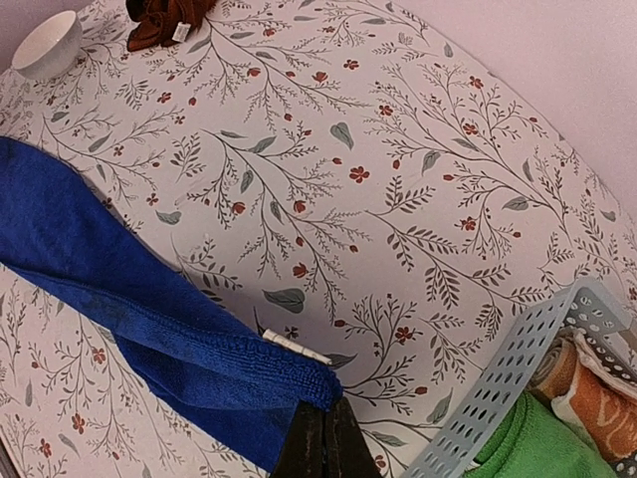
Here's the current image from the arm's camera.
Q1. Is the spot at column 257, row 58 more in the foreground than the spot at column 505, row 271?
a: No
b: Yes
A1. a

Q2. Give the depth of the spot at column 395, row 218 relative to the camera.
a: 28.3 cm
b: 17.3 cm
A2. a

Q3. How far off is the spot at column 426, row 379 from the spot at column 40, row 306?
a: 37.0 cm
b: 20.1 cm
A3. a

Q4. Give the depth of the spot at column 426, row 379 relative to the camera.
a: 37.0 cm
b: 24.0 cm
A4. b

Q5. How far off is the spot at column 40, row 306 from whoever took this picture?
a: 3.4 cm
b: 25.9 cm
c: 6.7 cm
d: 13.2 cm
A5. b

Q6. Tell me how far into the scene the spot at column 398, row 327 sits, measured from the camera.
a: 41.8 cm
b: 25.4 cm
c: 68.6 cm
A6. b

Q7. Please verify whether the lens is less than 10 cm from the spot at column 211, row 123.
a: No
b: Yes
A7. a

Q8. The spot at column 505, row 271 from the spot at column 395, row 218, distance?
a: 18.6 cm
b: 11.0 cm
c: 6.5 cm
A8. b

